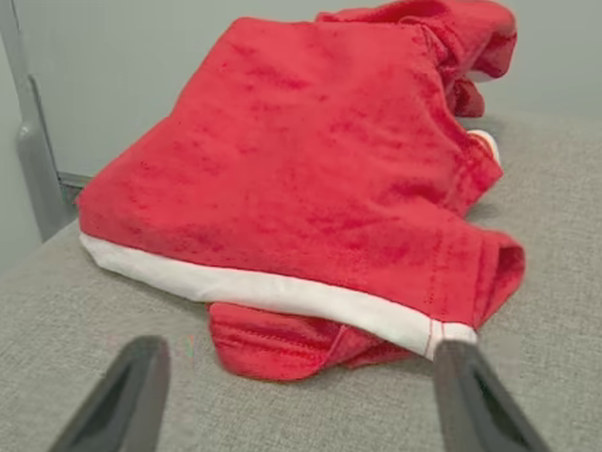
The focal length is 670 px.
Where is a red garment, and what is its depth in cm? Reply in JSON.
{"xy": [277, 207], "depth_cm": 28.3}
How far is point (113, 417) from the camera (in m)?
0.087
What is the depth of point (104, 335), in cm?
29.0
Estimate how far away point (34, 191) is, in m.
0.873
